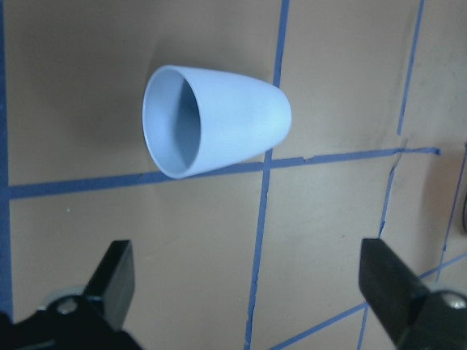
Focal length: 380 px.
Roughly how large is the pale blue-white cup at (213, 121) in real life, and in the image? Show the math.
Actual span ≈ 12.9 cm
Opposite edges: (142, 121), (290, 121)
Apparent span = 290 - 142 = 148 px
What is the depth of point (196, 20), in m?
0.323
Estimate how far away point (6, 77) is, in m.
0.255
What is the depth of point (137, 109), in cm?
31.2
